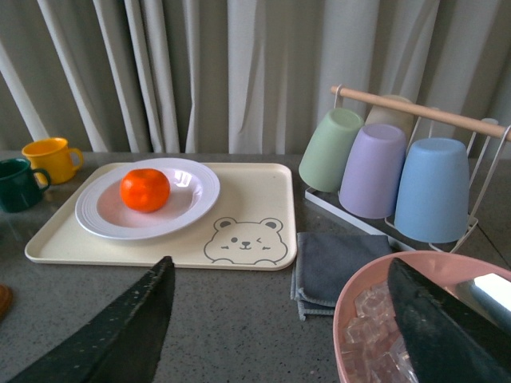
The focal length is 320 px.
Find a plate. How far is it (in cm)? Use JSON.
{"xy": [101, 213], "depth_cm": 48.0}
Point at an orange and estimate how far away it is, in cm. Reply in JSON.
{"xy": [144, 187], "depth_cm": 47.5}
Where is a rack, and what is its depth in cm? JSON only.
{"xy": [487, 127], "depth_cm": 35.5}
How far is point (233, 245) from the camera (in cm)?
44.8
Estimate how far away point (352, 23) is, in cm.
51.0
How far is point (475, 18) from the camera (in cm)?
50.7
